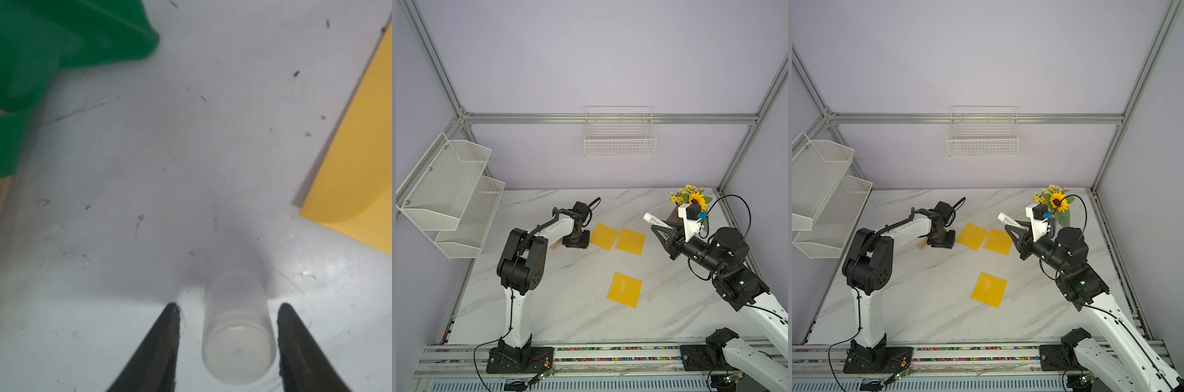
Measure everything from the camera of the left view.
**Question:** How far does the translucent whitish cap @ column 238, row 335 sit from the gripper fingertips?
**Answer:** Distance is 1.6 cm.

